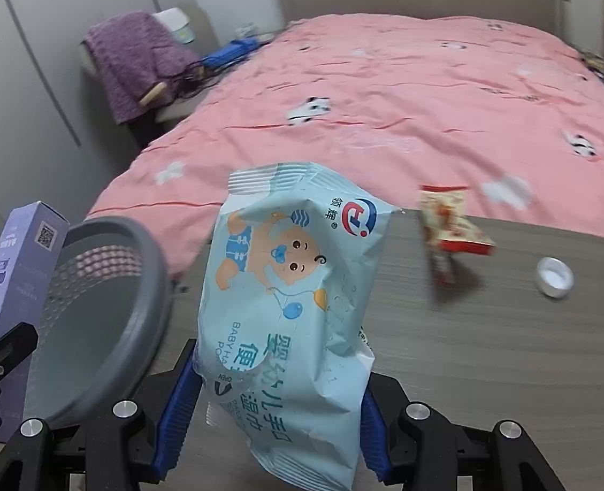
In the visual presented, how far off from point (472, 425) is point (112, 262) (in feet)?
1.346

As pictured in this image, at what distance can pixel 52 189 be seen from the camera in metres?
1.078

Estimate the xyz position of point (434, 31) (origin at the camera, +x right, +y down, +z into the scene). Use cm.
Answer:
(62.5, -97.6, 118.1)

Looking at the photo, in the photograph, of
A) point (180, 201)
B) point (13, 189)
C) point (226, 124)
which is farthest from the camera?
point (13, 189)

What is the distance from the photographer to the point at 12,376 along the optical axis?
11.6cm

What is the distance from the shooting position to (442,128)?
498mm

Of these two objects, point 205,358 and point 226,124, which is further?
point 226,124

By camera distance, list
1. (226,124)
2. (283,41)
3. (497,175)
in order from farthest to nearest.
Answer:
(283,41)
(226,124)
(497,175)

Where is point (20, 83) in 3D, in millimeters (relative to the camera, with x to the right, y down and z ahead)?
(-1089, -678, 819)

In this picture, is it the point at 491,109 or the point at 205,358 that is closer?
the point at 205,358

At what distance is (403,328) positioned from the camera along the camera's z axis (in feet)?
0.693

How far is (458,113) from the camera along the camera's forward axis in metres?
0.531

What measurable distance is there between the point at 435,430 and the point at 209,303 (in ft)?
0.257

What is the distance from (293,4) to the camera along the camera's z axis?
1689 mm

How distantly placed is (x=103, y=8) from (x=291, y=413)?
75.95 inches

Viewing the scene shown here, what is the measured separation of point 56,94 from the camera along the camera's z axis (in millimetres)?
1011

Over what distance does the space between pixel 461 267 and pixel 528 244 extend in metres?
0.075

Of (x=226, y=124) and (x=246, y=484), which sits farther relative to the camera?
(x=226, y=124)

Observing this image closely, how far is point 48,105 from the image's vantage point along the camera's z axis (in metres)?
0.986

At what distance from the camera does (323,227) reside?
9.5cm

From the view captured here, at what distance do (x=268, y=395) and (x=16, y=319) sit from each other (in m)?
0.154

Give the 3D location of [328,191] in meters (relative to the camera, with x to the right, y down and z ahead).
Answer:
(0.008, -0.017, 0.100)

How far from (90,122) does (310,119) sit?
1217 millimetres
